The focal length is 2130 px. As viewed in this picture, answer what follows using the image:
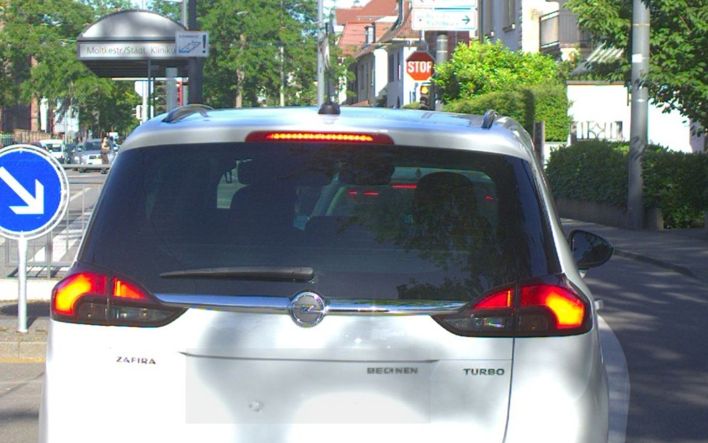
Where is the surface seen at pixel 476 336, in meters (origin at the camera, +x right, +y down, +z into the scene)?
(0.36, 0.33, 6.26)

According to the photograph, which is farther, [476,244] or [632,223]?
[632,223]

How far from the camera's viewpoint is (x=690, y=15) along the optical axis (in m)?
34.7

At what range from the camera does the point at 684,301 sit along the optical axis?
21105mm

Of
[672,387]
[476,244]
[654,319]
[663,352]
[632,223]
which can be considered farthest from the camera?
[632,223]

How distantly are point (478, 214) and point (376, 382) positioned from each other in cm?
58

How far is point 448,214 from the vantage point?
6429 millimetres

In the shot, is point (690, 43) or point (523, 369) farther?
point (690, 43)

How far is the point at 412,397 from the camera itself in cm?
620

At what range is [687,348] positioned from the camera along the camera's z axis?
16333 mm

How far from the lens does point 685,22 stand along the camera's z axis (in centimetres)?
3486

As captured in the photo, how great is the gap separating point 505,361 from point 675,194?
93.9 feet

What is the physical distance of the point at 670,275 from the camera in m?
25.2

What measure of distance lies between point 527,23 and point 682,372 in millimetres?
55111

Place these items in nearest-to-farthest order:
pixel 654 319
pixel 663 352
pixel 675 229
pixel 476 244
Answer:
pixel 476 244, pixel 663 352, pixel 654 319, pixel 675 229

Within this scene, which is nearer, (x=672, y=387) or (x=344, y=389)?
(x=344, y=389)

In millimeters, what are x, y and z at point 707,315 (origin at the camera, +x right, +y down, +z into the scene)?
(3209, 844, 19499)

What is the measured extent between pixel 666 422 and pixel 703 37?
2335cm

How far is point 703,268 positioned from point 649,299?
181 inches

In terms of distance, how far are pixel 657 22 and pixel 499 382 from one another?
95.1ft

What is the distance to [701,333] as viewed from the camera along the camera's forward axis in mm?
17573

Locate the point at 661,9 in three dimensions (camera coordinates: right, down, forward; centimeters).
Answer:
(498, -341, 3466)

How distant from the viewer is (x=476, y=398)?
626cm
